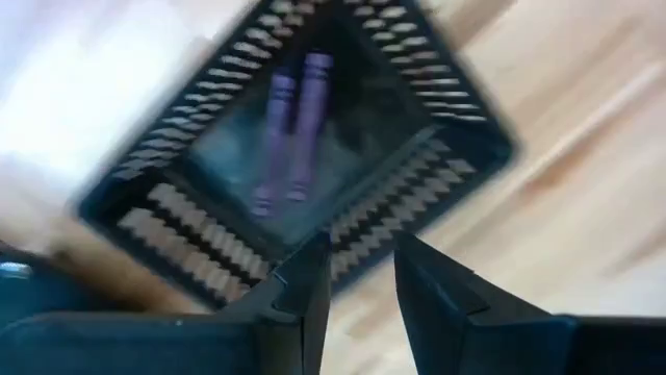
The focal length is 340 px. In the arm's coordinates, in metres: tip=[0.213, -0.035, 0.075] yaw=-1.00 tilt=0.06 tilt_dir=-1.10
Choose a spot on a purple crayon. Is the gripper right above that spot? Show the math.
Purple crayon: pixel (317, 60)
Spot straight below the gripper: (343, 170)
Gap right in the picture ≈ -0.013 m
Gap up in the picture ≈ 0.058 m
Picture right, in the arm's axes = (cos(yaw), sin(yaw)) = (cos(-1.00), sin(-1.00)) = (0.540, -0.841)
Picture up, in the arm's axes = (-sin(yaw), cos(yaw)) = (0.841, 0.540)
Move = gap right × picture right + gap up × picture up = -0.013 × (0.540, -0.841) + 0.058 × (0.841, 0.540) = (0.042, 0.042) m
New position = tip + move = (0.213, -0.035) + (0.042, 0.042) = (0.255, 0.007) m
Distance to move = √(0.042² + 0.042²) = 0.059 m
Lined up (within 0.02 m)? 0.059 ≥ 0.02, so no
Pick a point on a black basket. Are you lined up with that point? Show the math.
Black basket: pixel (414, 141)
Spot straight below the gripper: (343, 170)
Gap right in the picture ≈ 0.039 m
Gap up in the picture ≈ 0.016 m
Picture right, in the arm's axes = (cos(yaw), sin(yaw)) = (cos(-1.00), sin(-1.00)) = (0.540, -0.841)
Picture up, in the arm's axes = (-sin(yaw), cos(yaw)) = (0.841, 0.540)
Move = gap right × picture right + gap up × picture up = 0.039 × (0.540, -0.841) + 0.016 × (0.841, 0.540) = (0.035, -0.024) m
New position = tip + move = (0.213, -0.035) + (0.035, -0.024) = (0.248, -0.059) m
Distance to move = √(0.035² + (-0.024)²) = 0.042 m
Lined up (within 0.02 m)? 0.042 ≥ 0.02, so no
